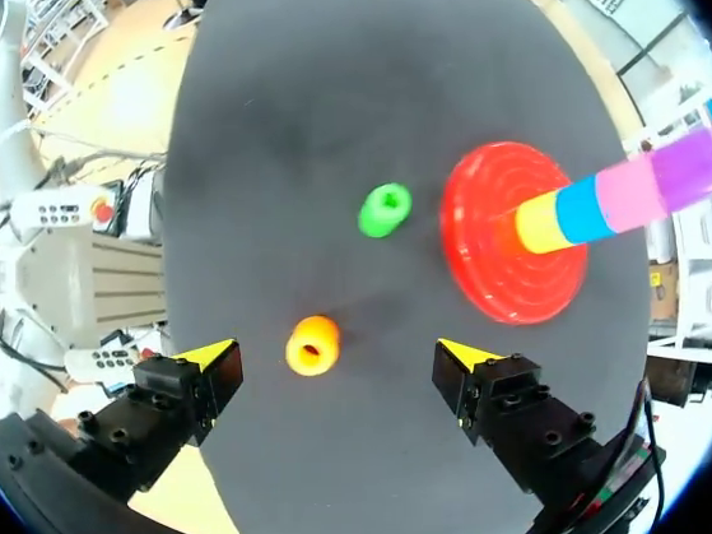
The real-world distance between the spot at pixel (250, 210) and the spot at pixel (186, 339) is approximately 5.0 inches.
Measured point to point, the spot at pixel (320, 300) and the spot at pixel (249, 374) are 3.4 inches apart.
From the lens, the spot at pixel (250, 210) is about 8.0 inches away.
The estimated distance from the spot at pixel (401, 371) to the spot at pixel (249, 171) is 8.2 inches.
